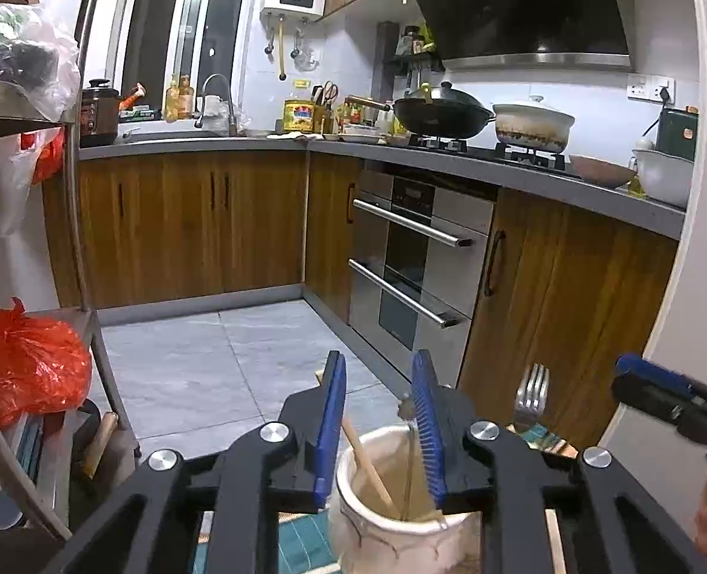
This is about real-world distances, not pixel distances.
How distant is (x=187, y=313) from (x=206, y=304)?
0.334 ft

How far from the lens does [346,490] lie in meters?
0.180

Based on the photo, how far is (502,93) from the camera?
124.4 centimetres

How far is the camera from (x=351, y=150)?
119.9cm

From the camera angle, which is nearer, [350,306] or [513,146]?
[513,146]

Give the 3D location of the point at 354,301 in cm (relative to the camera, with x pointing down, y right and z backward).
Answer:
(5.3, 0.4, -135.8)

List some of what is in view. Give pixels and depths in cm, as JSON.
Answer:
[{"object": "white ceramic jar", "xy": [401, 534], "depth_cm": 15.8}]

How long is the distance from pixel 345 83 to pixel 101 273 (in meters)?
1.540

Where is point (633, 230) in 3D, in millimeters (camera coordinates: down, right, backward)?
(-90, 456, -469)

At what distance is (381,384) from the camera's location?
4.190ft

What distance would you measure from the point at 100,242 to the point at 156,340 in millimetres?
477

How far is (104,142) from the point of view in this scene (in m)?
1.203

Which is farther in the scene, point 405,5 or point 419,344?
point 405,5

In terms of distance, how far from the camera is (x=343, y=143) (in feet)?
4.087

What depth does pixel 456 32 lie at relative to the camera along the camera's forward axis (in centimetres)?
119.1

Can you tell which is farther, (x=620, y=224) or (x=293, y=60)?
(x=293, y=60)

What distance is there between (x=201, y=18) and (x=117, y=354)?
182.6 centimetres

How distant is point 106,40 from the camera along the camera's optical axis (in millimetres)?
1187
